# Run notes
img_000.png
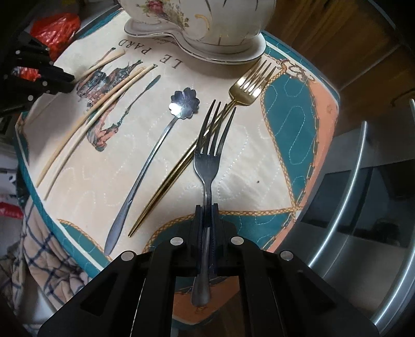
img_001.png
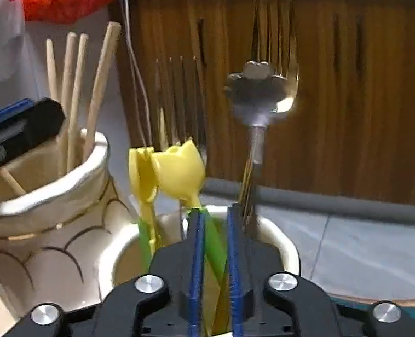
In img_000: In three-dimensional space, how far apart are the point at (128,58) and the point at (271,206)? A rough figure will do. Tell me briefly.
Just about 22 centimeters.
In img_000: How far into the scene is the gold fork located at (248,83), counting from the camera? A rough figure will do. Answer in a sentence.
It's 14 centimeters away.
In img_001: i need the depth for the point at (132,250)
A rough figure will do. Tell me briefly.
Somewhere near 15 centimeters.
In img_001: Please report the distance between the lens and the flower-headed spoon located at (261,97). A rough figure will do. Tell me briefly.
Close to 14 centimeters.
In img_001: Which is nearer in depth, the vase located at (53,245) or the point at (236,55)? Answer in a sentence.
That's the vase located at (53,245).
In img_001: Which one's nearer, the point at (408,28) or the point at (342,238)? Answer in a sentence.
The point at (408,28) is the nearer one.
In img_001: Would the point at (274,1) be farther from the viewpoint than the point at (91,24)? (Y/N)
N
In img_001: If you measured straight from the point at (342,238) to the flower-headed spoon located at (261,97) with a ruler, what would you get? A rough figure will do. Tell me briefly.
Roughly 98 centimeters.
